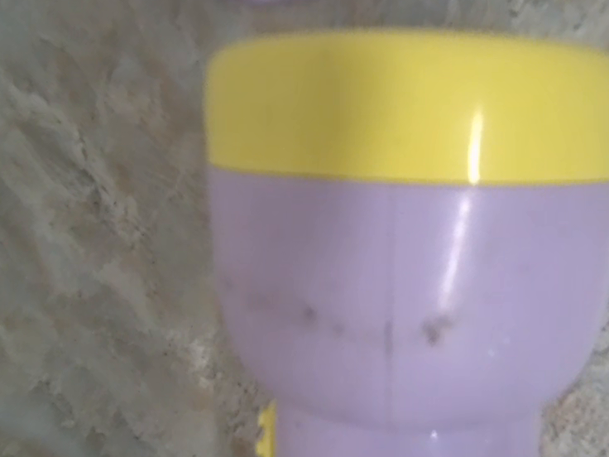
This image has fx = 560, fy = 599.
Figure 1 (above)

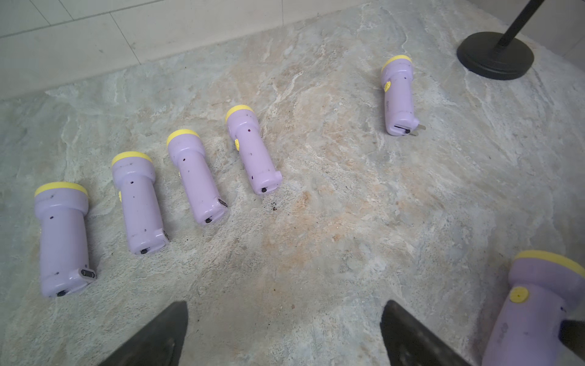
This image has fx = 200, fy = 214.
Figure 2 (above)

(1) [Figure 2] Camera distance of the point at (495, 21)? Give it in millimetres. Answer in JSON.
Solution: {"result_mm": 428}
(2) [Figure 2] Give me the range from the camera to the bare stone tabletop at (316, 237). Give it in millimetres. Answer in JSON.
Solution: {"result_mm": 242}
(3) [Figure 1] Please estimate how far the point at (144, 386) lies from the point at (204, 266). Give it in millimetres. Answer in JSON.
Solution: {"result_mm": 26}
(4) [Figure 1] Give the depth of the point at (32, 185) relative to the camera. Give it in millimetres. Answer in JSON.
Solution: {"result_mm": 110}
